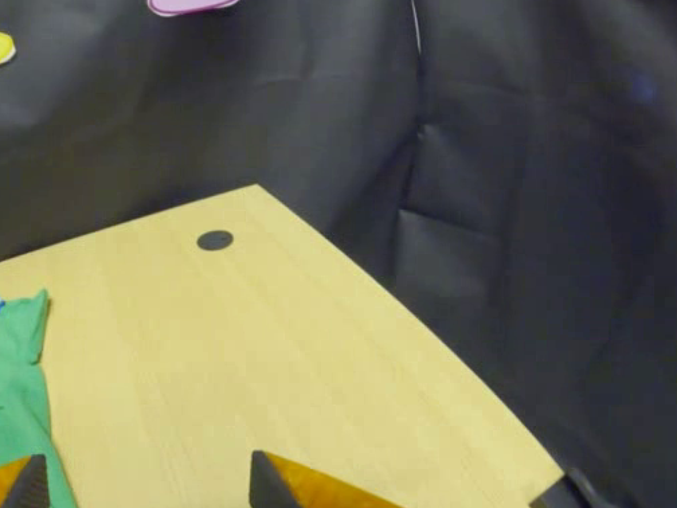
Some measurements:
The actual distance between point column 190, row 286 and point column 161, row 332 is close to 9.1 cm.
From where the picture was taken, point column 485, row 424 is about 35.0 cm away.
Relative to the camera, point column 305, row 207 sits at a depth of 84.6 cm.
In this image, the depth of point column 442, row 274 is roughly 98.6 cm.
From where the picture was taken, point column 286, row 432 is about 33.8 cm away.
